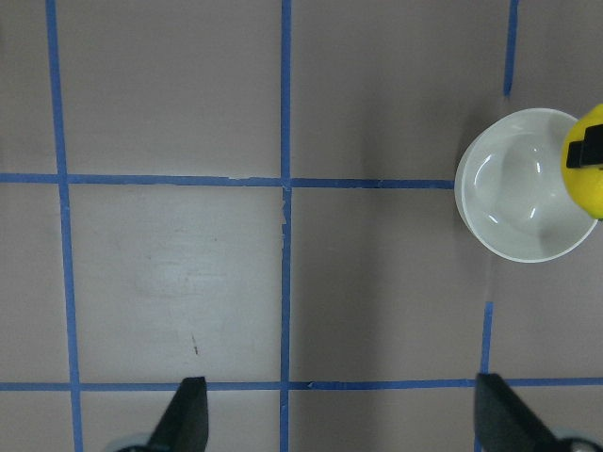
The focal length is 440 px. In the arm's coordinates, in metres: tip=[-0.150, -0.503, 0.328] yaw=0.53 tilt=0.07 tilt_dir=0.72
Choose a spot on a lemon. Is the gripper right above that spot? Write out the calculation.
Lemon: at (582, 181)
Where the gripper would land: (298, 249)
Gap right in the image: about 0.217 m
Gap up in the image: about 0.071 m
Image right, in the arm's axes = (cos(yaw), sin(yaw)) = (cos(0.53), sin(0.53)) = (0.863, 0.506)
Image up, in the arm's axes = (-sin(yaw), cos(yaw)) = (-0.506, 0.863)
Move = gap right * image right + gap up * image up = 0.217 * (0.863, 0.506) + 0.071 * (-0.506, 0.863) = (0.151, 0.171) m
New position = tip + move = (-0.150, -0.503) + (0.151, 0.171) = (0.001, -0.332) m
Length of the move = sqrt(0.151^2 + 0.171^2) = 0.228 m
Lined up (within 0.02 m)? 0.228 >= 0.02, so no
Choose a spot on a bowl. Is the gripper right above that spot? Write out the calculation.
Bowl: at (515, 206)
Where the gripper would land: (298, 249)
Gap right in the image: about 0.245 m
Gap up in the image: about 0.043 m
Image right, in the arm's axes = (cos(yaw), sin(yaw)) = (cos(0.53), sin(0.53)) = (0.863, 0.506)
Image up, in the arm's axes = (-sin(yaw), cos(yaw)) = (-0.506, 0.863)
Move = gap right * image right + gap up * image up = 0.245 * (0.863, 0.506) + 0.043 * (-0.506, 0.863) = (0.190, 0.161) m
New position = tip + move = (-0.150, -0.503) + (0.190, 0.161) = (0.040, -0.342) m
Length of the move = sqrt(0.190^2 + 0.161^2) = 0.249 m
Lined up (within 0.02 m)? 0.249 >= 0.02, so no
